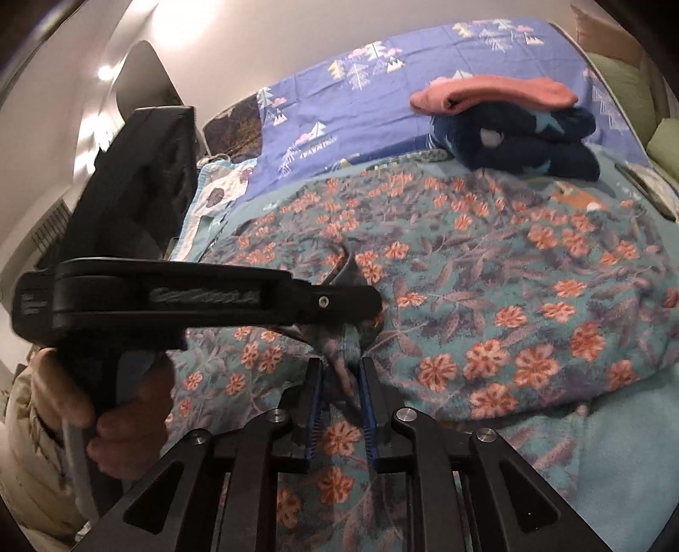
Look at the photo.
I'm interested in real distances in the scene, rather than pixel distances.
Euclidean distance the spot at [340, 418] to the spot at [289, 242] ... 9 inches
more remote of the spot at [253, 105] and the spot at [372, 390] ... the spot at [253, 105]
the spot at [289, 242] camera depth ... 12 inches
closer: the spot at [340, 418] or the spot at [533, 451] ... the spot at [533, 451]
the spot at [251, 234] observed depth ... 15 inches
